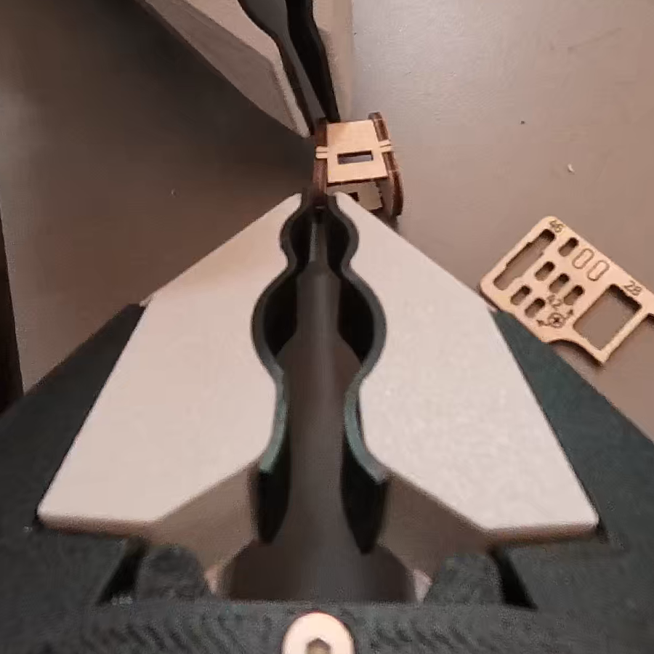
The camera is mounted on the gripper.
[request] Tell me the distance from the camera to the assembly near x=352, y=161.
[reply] 15.0 centimeters
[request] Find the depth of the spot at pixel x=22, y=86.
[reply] 18.8 centimeters
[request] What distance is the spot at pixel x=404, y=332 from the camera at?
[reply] 9.1 centimeters
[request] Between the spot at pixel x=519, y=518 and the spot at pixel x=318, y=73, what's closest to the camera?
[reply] The spot at pixel x=519, y=518
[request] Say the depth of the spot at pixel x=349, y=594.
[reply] 14.6 centimeters
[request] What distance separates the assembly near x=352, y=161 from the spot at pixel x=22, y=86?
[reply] 12.3 centimeters
